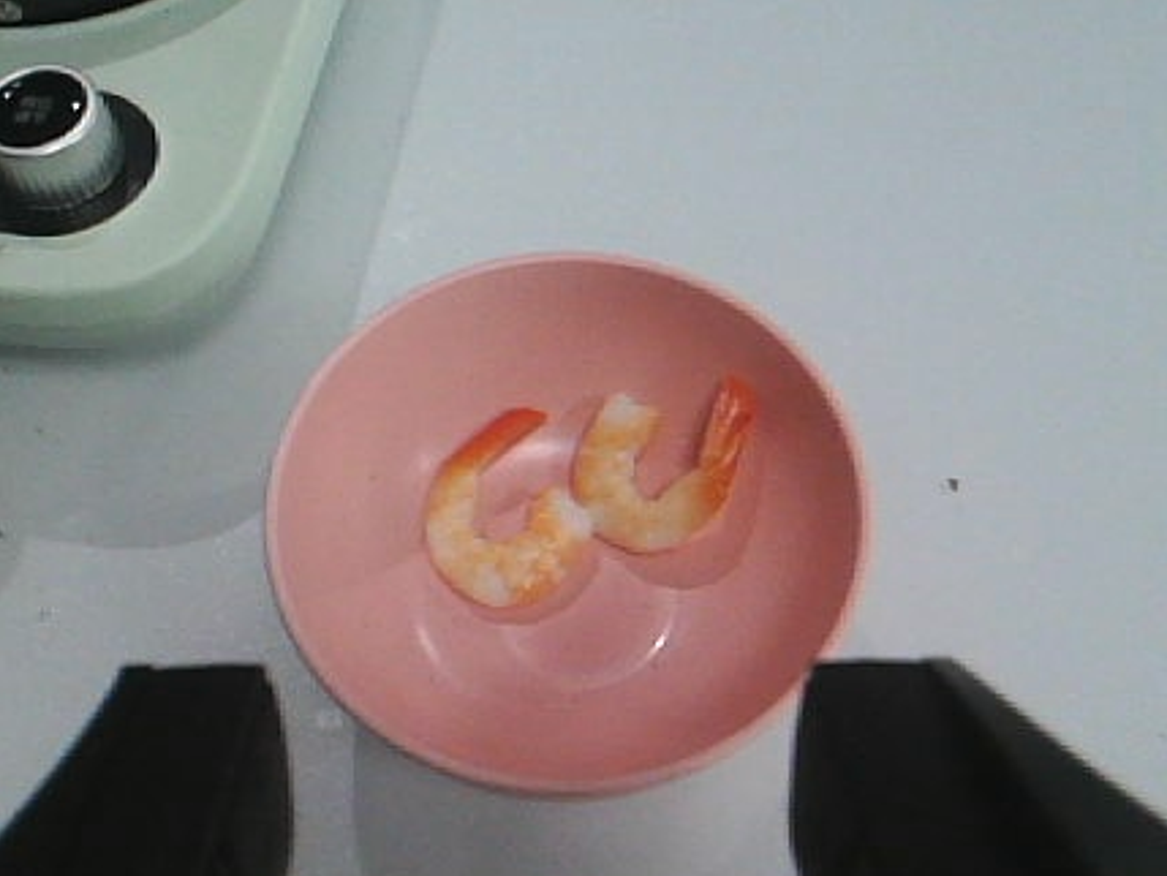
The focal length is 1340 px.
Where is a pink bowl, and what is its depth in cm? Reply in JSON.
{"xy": [616, 684], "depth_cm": 32.7}
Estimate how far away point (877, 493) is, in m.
0.361
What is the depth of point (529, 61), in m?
0.453
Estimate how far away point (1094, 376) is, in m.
0.376
